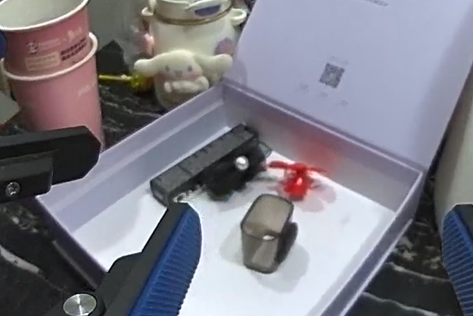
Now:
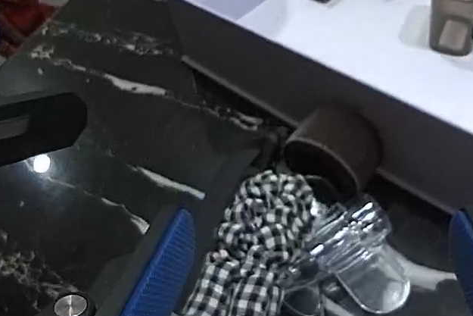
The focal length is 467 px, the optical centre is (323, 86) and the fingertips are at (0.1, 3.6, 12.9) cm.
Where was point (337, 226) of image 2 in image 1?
out of view
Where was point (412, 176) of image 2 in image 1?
out of view
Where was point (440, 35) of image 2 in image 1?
[254, 254]
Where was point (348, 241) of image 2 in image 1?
out of view
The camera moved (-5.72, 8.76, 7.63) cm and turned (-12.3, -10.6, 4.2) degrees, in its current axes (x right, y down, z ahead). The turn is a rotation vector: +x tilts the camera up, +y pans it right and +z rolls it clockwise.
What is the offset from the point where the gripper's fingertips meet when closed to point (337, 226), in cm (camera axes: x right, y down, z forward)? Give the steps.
In image 1: out of view, so can't triangulate
Estimated depth ≈ 18.7 cm
Right of the camera ≈ 0.6 cm
Down from the camera ≈ 5.8 cm
Offset = (right, down, depth) - fingertips = (0.6, 5.8, 18.7) - (0.1, 3.6, 12.9) = (0.5, 2.2, 5.8) cm
Between the fingers? no
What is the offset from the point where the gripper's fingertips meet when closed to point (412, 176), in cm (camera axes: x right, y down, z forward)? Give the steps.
In image 1: out of view, so can't triangulate
Estimated depth ≈ 21.5 cm
Right of the camera ≈ 4.2 cm
Down from the camera ≈ 4.3 cm
Offset = (right, down, depth) - fingertips = (4.2, 4.3, 21.5) - (0.1, 3.6, 12.9) = (4.1, 0.7, 8.6) cm
Between the fingers? no
